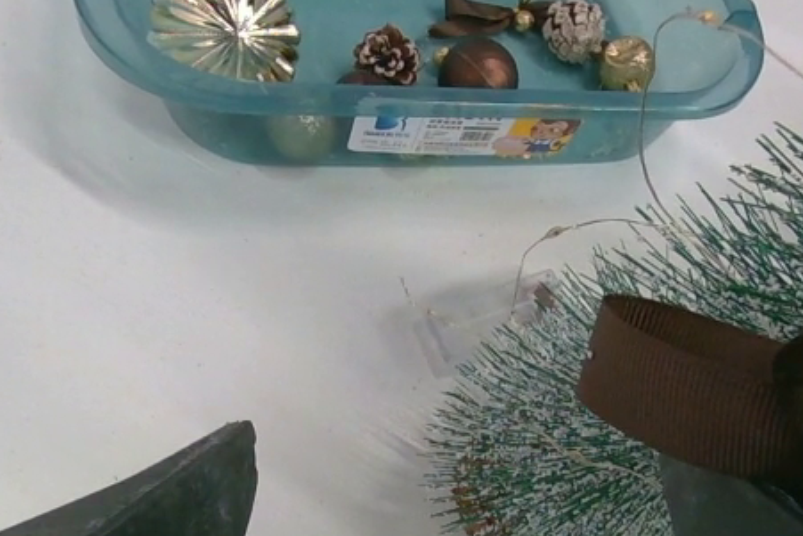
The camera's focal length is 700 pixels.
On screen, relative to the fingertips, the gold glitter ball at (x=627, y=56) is higher.
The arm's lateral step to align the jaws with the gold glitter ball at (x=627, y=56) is 0.109 m right.
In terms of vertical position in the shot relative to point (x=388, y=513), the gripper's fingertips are further up.
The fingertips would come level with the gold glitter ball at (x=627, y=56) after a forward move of 0.355 m.
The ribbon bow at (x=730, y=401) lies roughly 0.060 m from the fingertips.
